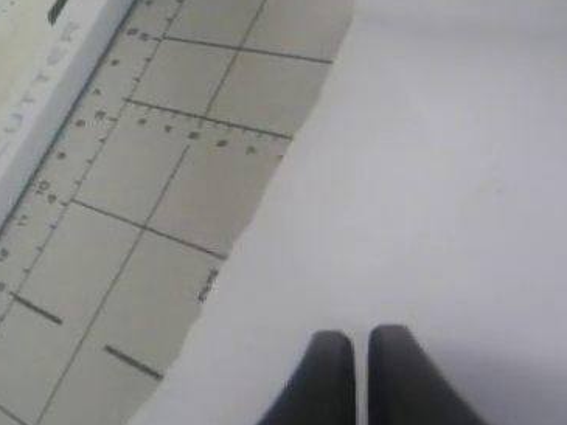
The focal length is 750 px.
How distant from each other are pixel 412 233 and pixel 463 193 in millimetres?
12

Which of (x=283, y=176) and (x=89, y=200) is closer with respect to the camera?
(x=283, y=176)

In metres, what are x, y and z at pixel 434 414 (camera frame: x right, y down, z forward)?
(0.018, 0.024, 0.086)

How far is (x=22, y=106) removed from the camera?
0.216m

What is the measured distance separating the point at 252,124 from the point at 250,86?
12 mm

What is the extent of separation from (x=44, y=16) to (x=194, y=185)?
0.187 metres

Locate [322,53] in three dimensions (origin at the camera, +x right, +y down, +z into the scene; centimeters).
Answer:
(0.9, -3.7, 17.4)

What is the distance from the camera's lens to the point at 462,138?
0.474ft

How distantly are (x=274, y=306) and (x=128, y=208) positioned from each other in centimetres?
5.5

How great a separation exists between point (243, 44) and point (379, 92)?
4.7cm

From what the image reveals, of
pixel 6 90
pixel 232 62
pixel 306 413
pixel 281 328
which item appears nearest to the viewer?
pixel 306 413

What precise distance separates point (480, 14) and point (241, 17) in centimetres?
6.7

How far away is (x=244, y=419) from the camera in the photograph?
0.141 meters

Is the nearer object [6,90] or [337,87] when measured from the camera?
[337,87]

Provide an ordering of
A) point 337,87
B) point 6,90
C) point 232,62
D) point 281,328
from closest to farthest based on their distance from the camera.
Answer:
1. point 281,328
2. point 337,87
3. point 232,62
4. point 6,90

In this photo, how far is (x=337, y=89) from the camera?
0.167m

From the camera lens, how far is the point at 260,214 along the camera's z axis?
163 mm

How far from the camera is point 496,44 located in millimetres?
150

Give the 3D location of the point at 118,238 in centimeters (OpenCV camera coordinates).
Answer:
(-3.9, 0.6, 18.4)

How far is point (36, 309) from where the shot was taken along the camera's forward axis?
0.617 ft

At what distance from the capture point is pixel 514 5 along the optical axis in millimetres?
149

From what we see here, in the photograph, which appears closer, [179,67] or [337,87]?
[337,87]

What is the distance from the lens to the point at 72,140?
0.690 ft
